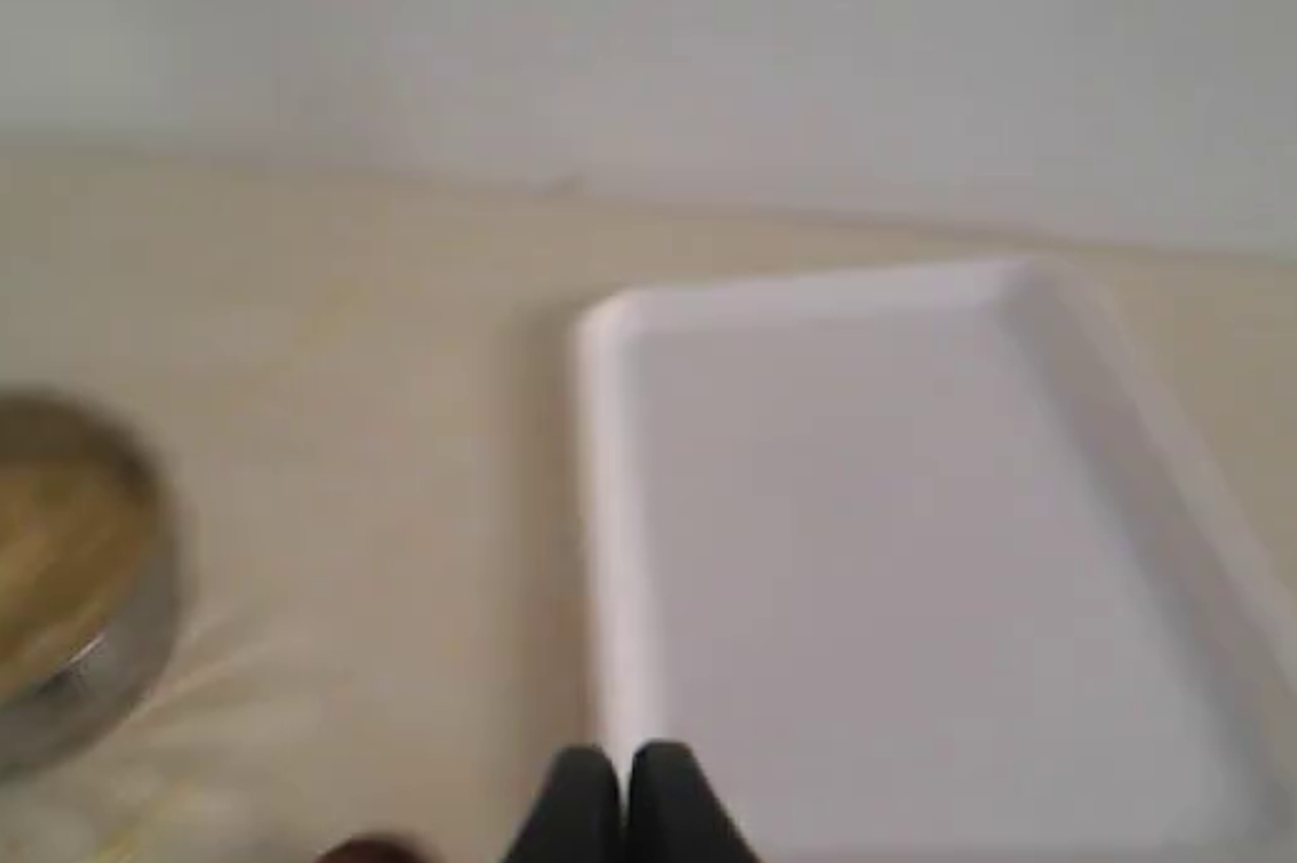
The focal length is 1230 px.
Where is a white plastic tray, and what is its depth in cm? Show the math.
Position in the image: (924, 568)
Opposite edges: (595, 617), (1268, 573)
Span in the image = √((1268 − 595)² + (617 − 573)²) = 674 px
True span ≈ 20.7 cm
Distance = focal length × true span / span in the image = 1230 × 20.7 / 674 = 37.8 cm
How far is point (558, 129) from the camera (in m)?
0.54
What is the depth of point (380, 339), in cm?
50.5
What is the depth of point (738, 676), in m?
0.37
